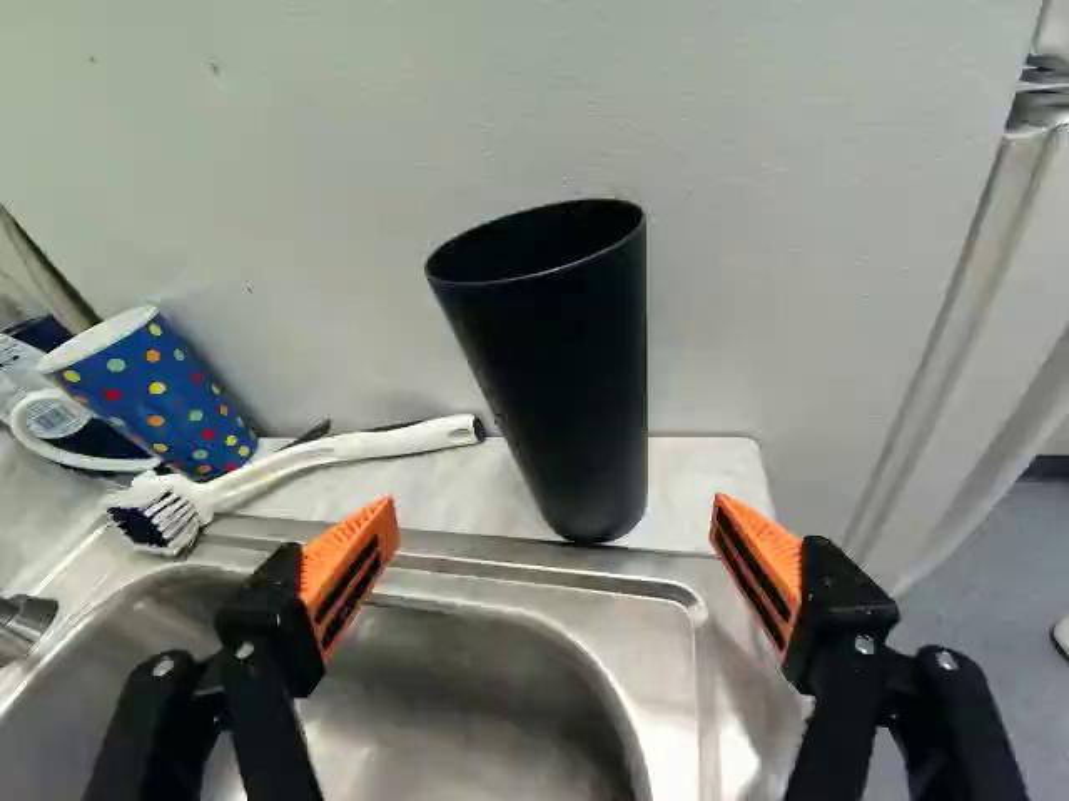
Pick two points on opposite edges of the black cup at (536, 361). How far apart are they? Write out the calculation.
True size ≈ 14.6 cm
Edge pixels: (536, 209), (536, 498)
Apparent size = 498 − 209 = 289 px
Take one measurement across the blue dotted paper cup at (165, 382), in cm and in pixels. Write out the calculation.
True size ≈ 8.2 cm
Edge pixels: (123, 435), (191, 352)
Apparent size = √((191 − 123)² + (435 − 352)²) = 107 px
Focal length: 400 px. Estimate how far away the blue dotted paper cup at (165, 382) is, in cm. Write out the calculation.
Distance from the camera = focal length × true size / apparent size = 400 × 8.2 / 107 = 30.7 cm
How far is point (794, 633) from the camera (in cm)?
11.7
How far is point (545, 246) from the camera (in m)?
0.192
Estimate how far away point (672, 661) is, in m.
0.185
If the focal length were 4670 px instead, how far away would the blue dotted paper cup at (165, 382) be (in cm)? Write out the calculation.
Distance from the camera = focal length × true size / apparent size = 4670 × 8.2 / 107 = 357.9 cm
